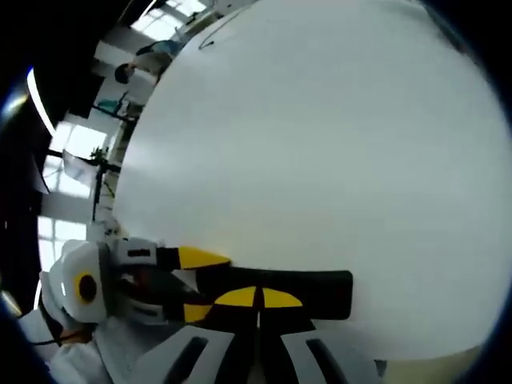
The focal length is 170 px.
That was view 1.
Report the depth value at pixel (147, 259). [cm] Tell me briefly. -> 10.7 centimetres or so.
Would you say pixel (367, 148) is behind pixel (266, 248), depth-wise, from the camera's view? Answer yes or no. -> no
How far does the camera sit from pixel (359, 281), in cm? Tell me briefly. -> It's about 10.5 centimetres away.
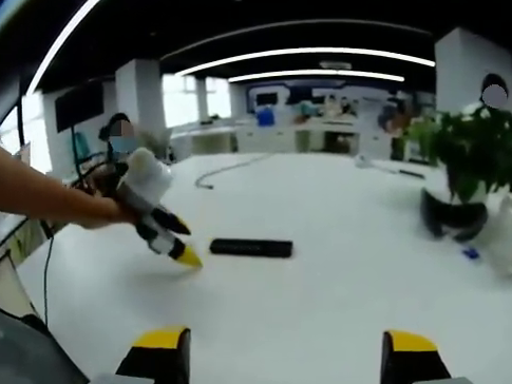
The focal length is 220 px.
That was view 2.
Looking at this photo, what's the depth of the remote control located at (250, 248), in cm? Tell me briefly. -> Depth: 37.7 centimetres.
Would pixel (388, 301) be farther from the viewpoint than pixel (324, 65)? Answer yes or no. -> no
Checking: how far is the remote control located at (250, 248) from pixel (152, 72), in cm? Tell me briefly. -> Just about 416.7 centimetres.
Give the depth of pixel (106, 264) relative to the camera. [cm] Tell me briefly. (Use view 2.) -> 38.6 centimetres or so.
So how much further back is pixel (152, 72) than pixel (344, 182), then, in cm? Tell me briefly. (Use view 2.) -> by 262.4 centimetres
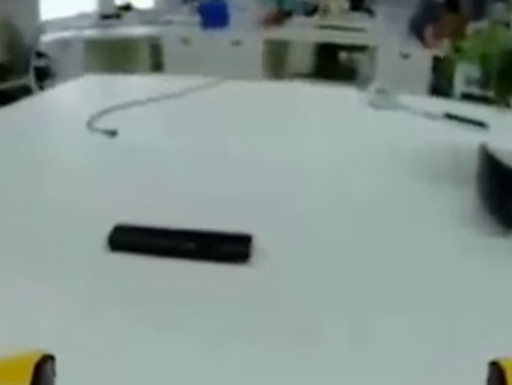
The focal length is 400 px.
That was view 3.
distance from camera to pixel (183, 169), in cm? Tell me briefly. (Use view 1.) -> Pixel (183, 169) sits about 25.0 centimetres away.
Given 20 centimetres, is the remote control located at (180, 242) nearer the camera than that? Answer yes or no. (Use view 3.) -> no
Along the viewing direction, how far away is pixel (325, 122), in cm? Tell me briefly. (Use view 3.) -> Its depth is about 77.9 centimetres.
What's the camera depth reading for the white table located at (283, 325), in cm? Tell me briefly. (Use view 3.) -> Maybe 31.1 centimetres.
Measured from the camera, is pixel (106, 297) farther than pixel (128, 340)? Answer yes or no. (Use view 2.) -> yes
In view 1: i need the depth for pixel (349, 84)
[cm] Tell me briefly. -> 12.6 centimetres.
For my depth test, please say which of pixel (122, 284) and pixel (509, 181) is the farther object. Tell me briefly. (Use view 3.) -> I'd go with pixel (509, 181).
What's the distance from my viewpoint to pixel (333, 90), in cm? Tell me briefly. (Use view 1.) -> I'd say 13.6 centimetres.
